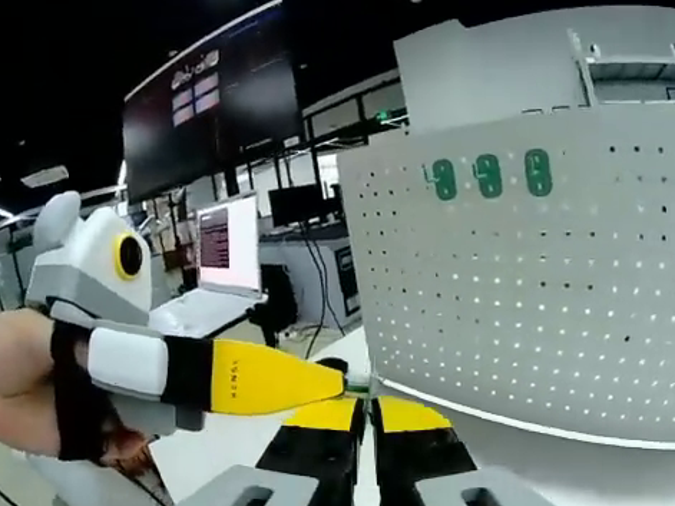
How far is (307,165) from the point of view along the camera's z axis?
4.883 meters

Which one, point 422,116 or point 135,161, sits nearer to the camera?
point 135,161

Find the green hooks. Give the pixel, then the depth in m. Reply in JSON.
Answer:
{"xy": [489, 175], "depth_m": 0.268}

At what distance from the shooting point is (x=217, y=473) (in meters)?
0.307

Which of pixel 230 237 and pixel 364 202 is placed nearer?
pixel 364 202

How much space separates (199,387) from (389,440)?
64 millimetres

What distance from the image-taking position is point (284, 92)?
1.675 feet

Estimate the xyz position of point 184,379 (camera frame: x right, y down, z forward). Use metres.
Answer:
(-0.054, 0.043, 0.089)

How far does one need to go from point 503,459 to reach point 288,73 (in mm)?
698

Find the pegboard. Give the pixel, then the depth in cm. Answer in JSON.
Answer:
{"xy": [602, 290], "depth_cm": 20.3}

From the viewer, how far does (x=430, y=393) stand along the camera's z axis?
400 mm

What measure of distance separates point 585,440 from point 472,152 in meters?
0.378

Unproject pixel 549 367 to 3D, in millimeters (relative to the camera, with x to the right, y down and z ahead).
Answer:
(232, 128, 257)

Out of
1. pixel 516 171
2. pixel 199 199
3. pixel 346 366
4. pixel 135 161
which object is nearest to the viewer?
pixel 516 171

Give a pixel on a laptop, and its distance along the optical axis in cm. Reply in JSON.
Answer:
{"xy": [227, 247], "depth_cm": 74.9}

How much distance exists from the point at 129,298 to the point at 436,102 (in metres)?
3.030

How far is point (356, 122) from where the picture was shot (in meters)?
4.004

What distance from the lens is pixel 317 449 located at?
69mm

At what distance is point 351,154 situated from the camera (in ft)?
1.299

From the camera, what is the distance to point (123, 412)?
8.8cm
